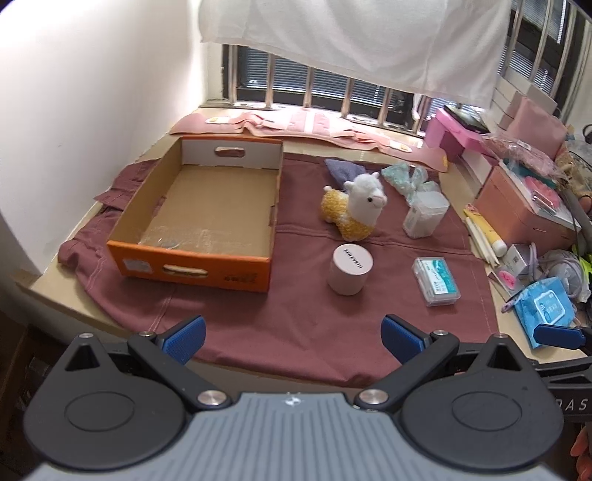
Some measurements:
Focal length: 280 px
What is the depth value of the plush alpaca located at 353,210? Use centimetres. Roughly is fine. approx. 40 cm
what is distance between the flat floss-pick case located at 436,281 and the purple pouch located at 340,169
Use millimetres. approx. 292 mm
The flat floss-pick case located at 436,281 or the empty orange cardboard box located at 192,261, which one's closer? the empty orange cardboard box
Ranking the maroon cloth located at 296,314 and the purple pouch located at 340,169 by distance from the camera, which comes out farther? the purple pouch
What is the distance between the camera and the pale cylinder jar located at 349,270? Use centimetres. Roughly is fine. approx. 35 cm
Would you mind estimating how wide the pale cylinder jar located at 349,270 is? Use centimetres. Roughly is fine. approx. 5 cm
